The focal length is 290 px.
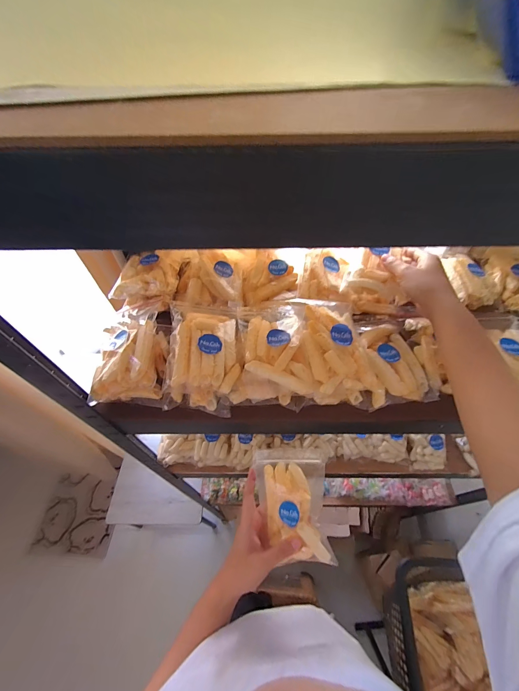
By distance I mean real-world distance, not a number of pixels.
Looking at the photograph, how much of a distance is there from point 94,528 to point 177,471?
5.399 ft

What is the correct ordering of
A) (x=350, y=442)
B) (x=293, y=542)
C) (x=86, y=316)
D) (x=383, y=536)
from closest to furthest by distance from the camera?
(x=293, y=542)
(x=350, y=442)
(x=86, y=316)
(x=383, y=536)

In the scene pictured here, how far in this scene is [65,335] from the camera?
114.5 centimetres

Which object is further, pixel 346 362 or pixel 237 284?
pixel 237 284

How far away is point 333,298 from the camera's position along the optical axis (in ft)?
1.391

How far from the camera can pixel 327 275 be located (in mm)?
431

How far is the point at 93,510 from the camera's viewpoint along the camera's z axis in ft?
6.007

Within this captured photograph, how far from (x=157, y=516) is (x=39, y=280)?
107.2 cm

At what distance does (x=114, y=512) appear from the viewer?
1.336m

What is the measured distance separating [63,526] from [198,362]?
2.151m

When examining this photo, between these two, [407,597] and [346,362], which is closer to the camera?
[346,362]

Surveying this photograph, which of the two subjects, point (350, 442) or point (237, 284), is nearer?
point (237, 284)

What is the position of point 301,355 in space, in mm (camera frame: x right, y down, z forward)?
(50, 12, 348)

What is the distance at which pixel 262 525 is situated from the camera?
0.405 metres

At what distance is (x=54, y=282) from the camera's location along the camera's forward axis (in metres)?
0.986

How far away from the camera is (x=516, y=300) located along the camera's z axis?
18.22 inches

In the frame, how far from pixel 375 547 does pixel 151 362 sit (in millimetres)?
1725

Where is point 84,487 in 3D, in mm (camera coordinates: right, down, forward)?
(-1135, 922, 1898)

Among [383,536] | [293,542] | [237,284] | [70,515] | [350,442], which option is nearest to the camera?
[293,542]

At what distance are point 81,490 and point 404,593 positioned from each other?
1.937 m

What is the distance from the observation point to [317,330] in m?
0.349

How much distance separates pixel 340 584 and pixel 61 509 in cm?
171.9

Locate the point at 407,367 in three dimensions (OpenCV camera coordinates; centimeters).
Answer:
(18.9, 2.8, 37.5)
